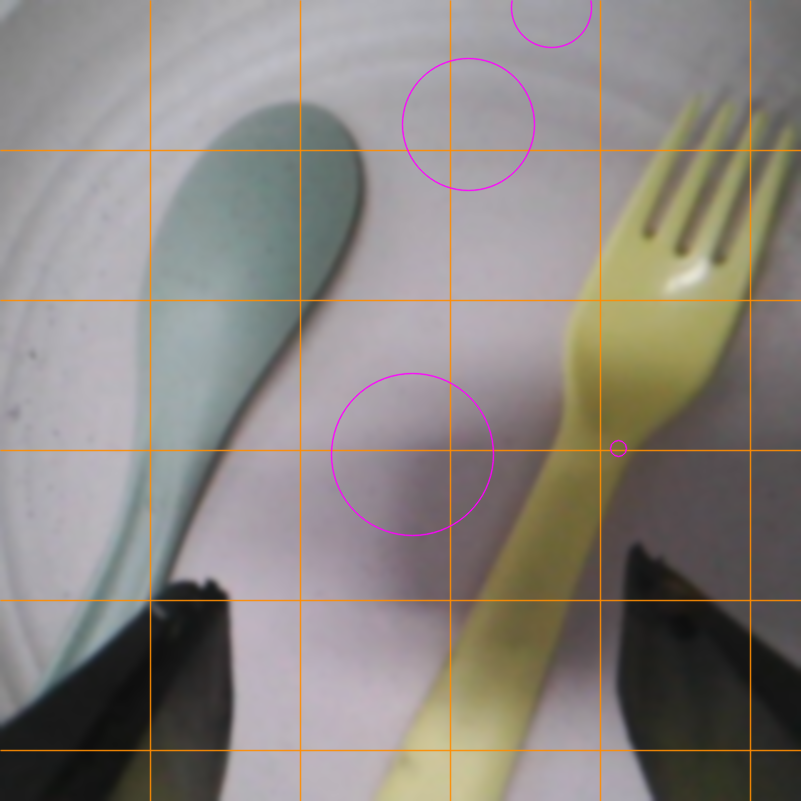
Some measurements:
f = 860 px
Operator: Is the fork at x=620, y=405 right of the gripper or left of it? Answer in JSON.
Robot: {"result": "right"}
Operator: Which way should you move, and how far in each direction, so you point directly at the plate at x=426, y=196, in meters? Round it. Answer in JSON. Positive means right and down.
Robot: {"right_m": 0.00, "down_m": -0.05}
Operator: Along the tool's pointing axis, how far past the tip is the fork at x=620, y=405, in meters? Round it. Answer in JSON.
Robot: {"result_m": 0.05}
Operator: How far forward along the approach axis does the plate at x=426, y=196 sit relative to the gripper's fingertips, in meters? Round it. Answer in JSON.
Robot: {"result_m": 0.07}
